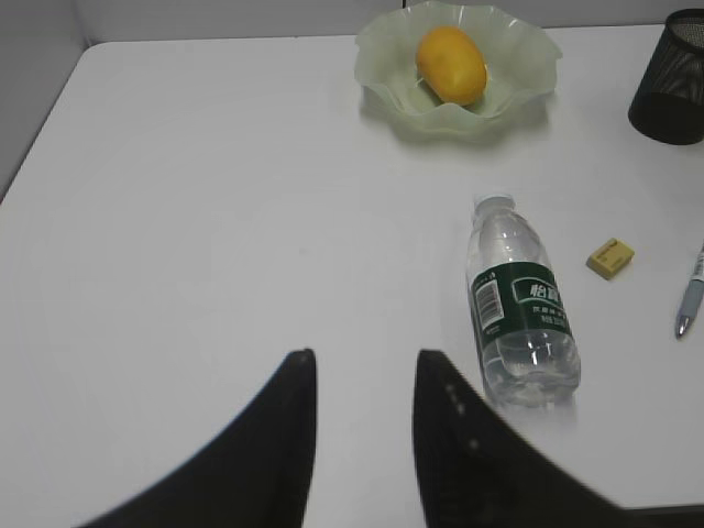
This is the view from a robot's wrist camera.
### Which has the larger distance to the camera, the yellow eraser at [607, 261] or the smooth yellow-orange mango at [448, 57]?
The smooth yellow-orange mango, it's more distant.

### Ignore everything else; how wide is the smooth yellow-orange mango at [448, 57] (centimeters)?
Something like 6.1cm.

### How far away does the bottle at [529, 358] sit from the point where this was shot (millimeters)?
Roughly 340mm.

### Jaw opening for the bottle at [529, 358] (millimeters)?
Probably around 59mm.

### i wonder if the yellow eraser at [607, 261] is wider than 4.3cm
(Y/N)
N

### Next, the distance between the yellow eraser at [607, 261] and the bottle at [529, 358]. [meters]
Roughly 0.145m.

